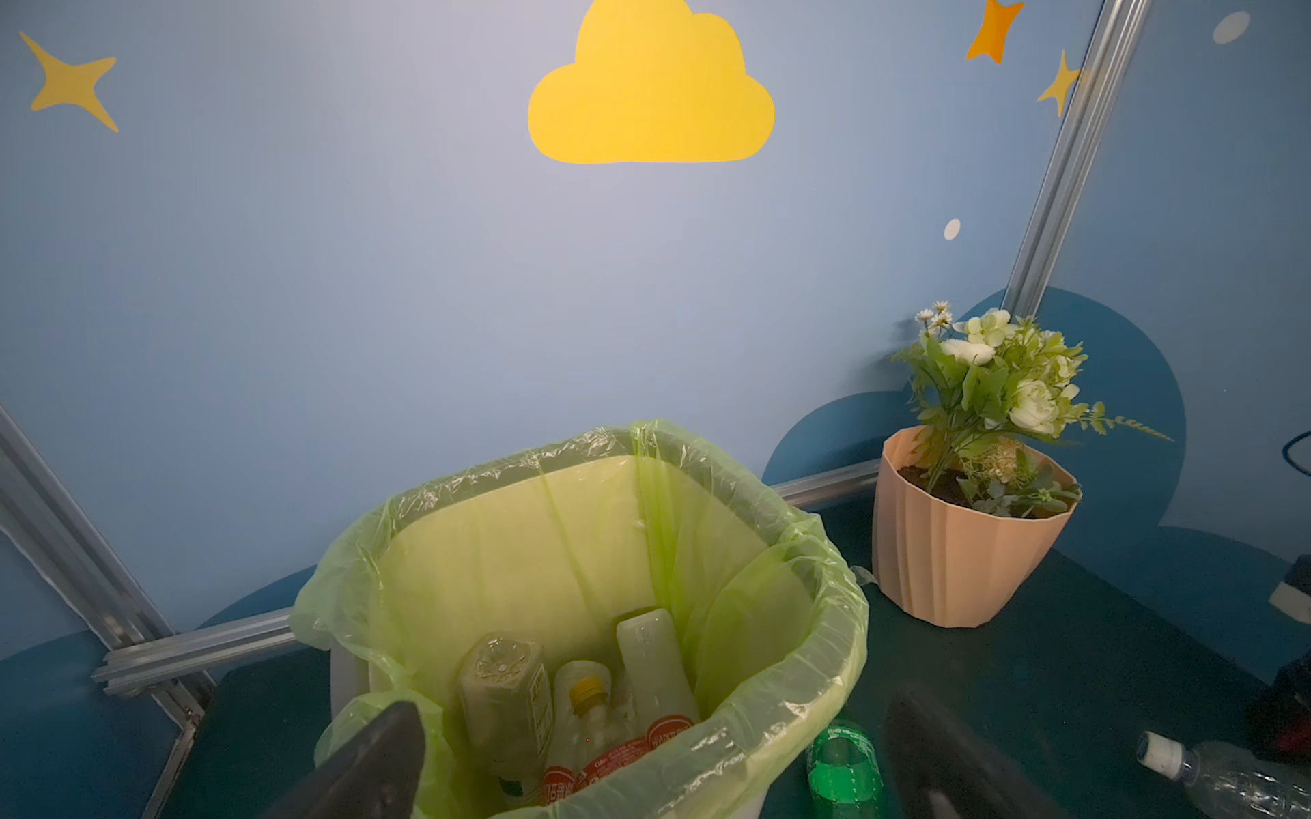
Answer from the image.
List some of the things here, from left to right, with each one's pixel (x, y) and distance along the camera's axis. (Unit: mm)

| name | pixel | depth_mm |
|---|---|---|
| clear plastic bottle | [504, 691] | 334 |
| green trash bag | [553, 547] | 378 |
| clear plastic bottle | [561, 772] | 336 |
| clear plastic bottle | [606, 745] | 372 |
| clear plastic bottle | [666, 704] | 383 |
| green plastic bottle | [845, 781] | 390 |
| pink flower pot | [945, 564] | 502 |
| white flower plant | [987, 381] | 491 |

